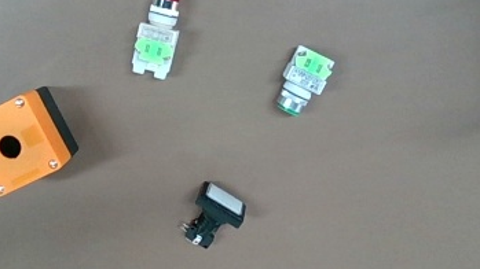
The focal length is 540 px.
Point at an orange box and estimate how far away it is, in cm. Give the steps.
Location: (19, 140)
Opposite edges: (1, 105), (38, 177)
Apparent span = √((38 - 1)² + (177 - 105)²) = 81 px
Actual span ≈ 7.5 cm
Distance = focal length × actual span / apparent span = 540 × 7.5 / 81 = 50.0 cm
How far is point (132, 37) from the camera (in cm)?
53.4
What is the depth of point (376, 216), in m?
0.553
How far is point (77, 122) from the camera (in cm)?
55.0
